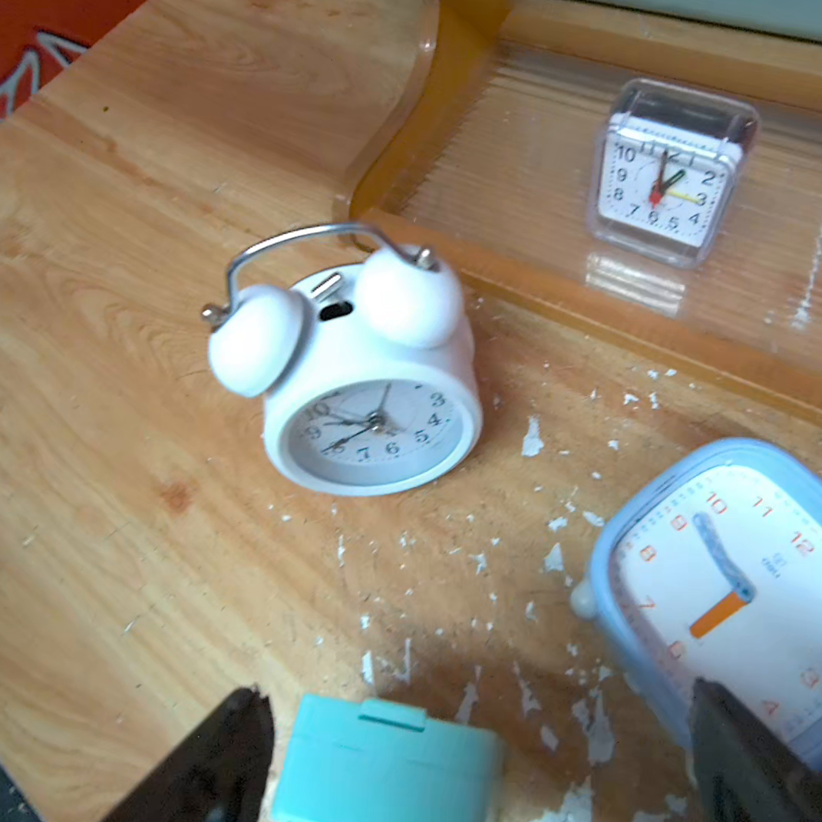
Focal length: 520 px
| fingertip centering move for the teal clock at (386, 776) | left 1 inch, down 2 inches |
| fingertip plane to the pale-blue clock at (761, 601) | 3 inches |
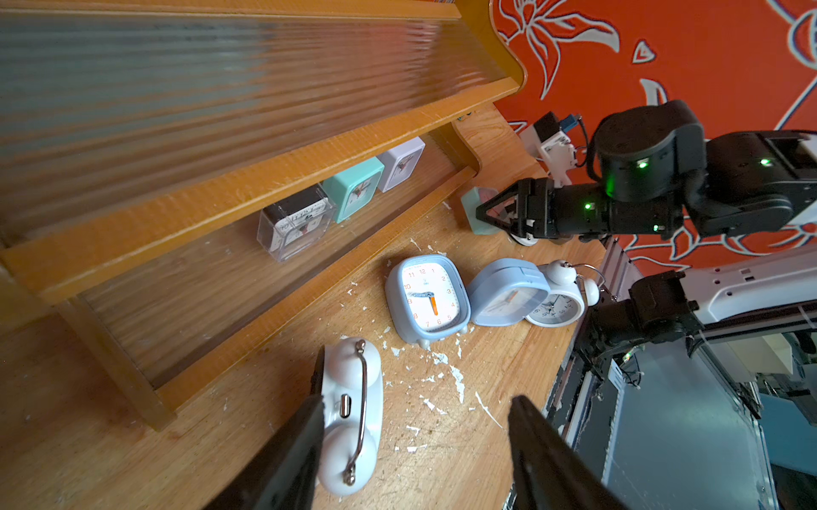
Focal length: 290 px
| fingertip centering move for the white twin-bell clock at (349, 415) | left 2 inches, down 3 inches |
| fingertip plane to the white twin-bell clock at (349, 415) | 2 inches |
